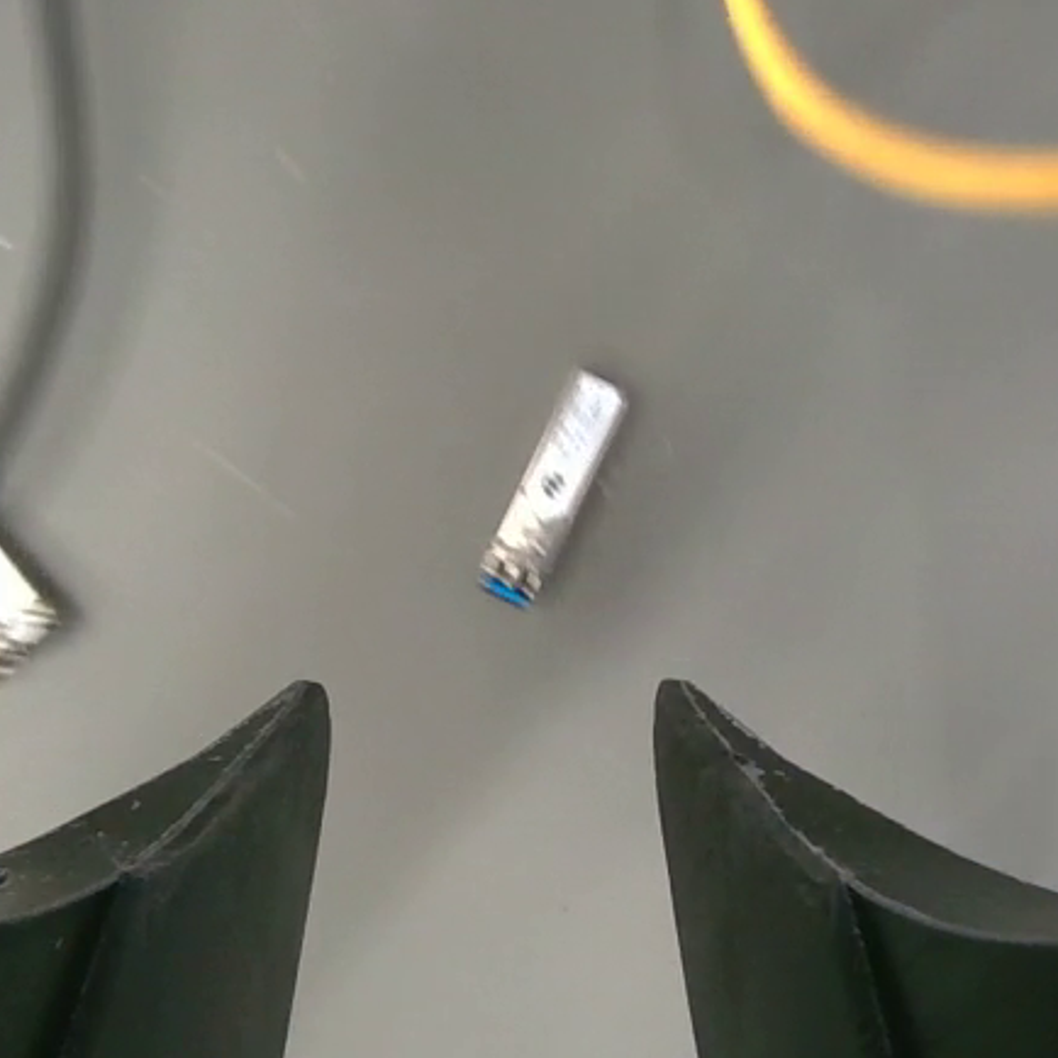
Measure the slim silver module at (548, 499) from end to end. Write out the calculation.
Actual size ~ 6.0 cm
Opposite edges: (500, 599), (605, 382)
Size in pixels = sqrt((605 - 500)**2 + (599 - 382)**2) = 241 px
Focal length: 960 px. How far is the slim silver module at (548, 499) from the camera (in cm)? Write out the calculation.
Distance from the camera = focal length * actual size / size in pixels = 960 * 6.0 / 241 = 23.9 cm
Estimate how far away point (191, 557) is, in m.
0.252
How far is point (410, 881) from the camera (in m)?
0.265
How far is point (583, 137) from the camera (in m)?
0.226
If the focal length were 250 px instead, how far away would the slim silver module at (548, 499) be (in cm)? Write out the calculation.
Distance from the camera = focal length * actual size / size in pixels = 250 * 6.0 / 241 = 6.2 cm
